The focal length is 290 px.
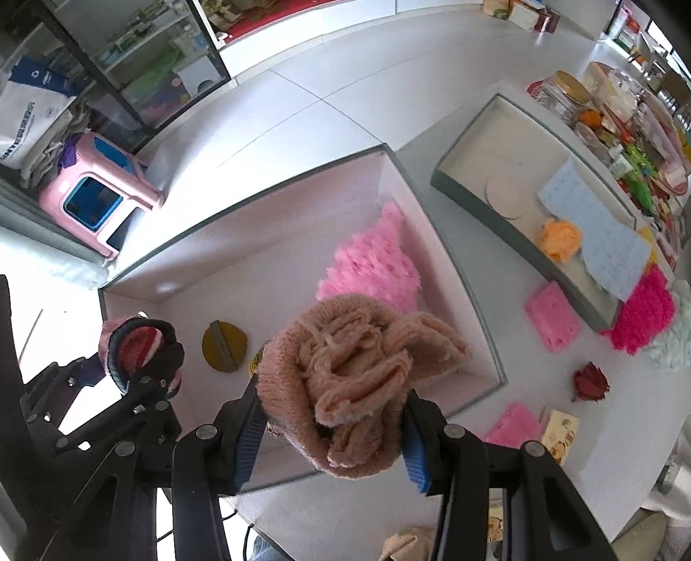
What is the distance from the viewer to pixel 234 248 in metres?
0.255

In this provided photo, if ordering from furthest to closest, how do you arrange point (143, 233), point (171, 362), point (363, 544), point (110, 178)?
point (143, 233)
point (110, 178)
point (363, 544)
point (171, 362)

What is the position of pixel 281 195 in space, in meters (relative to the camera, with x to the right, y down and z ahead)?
(-0.048, -0.066, 0.210)

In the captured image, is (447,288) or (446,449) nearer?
(446,449)

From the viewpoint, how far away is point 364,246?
22.4 centimetres

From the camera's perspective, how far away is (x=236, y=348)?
25.8 cm

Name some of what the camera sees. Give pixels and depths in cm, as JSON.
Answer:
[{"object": "white box", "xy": [453, 276], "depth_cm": 19.3}, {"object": "fluffy pink cloth", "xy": [374, 266], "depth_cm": 21.5}, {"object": "grey tray", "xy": [486, 206], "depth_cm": 26.3}, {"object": "worktop", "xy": [534, 382], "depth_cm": 24.7}]

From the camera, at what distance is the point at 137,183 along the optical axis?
2.648ft

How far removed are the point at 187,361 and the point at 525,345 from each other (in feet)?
1.177

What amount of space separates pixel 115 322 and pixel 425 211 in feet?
0.737

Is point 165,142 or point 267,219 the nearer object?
point 267,219

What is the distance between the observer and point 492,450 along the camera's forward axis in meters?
0.066

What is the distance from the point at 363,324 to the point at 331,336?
0.038 feet

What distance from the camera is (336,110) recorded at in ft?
3.282

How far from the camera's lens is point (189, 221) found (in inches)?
36.04

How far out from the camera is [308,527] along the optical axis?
0.713 feet

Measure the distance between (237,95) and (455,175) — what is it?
48.68 inches

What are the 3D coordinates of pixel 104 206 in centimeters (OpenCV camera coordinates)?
(-103.9, -35.3, 89.9)
